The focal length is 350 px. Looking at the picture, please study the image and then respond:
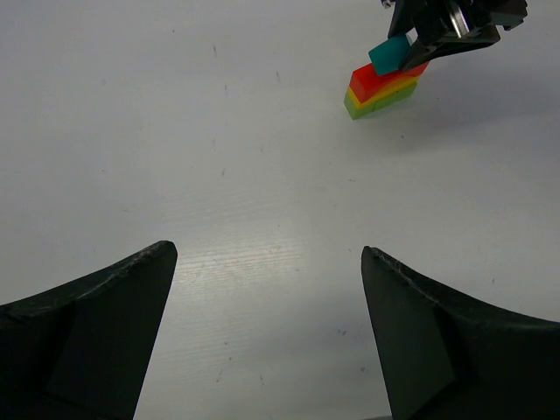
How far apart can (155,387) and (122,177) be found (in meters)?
0.229

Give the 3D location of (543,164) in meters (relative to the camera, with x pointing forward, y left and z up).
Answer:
(0.373, -0.290, 0.054)

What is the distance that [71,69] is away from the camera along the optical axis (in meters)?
0.425

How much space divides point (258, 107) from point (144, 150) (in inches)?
5.59

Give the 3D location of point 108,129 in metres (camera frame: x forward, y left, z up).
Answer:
(0.406, 0.203, 0.099)

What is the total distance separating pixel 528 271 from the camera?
351 millimetres

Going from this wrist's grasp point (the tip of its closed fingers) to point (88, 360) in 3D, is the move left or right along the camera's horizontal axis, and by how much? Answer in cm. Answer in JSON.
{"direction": "left", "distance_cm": 4.2}

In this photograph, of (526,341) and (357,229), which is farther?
(357,229)

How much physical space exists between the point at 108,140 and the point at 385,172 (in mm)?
323

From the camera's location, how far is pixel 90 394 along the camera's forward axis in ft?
0.285

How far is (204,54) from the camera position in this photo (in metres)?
0.421

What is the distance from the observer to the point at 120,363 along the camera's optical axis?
4.03 inches

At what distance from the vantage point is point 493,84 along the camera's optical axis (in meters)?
0.395

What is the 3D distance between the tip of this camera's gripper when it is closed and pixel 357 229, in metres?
0.236

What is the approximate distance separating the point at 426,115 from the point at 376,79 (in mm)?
92

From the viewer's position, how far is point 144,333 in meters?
0.120

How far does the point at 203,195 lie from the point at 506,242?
0.328m

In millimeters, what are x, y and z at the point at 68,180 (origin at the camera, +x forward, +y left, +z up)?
(395, 245, 38)

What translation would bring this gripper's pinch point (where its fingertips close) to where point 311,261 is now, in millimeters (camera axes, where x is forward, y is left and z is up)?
(214, -40, -34)

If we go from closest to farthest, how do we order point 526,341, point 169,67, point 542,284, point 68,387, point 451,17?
point 526,341
point 68,387
point 451,17
point 542,284
point 169,67

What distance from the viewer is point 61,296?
0.284 ft

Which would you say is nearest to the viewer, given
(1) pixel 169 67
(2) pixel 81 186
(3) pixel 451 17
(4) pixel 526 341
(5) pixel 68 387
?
(4) pixel 526 341

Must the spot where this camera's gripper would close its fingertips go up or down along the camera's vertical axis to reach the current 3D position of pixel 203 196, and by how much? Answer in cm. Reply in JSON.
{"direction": "up", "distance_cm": 3.5}

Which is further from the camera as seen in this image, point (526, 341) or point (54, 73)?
point (54, 73)

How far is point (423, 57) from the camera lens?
0.942 ft

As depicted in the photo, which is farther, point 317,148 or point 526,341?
point 317,148

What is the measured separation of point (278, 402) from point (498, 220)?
29.5cm
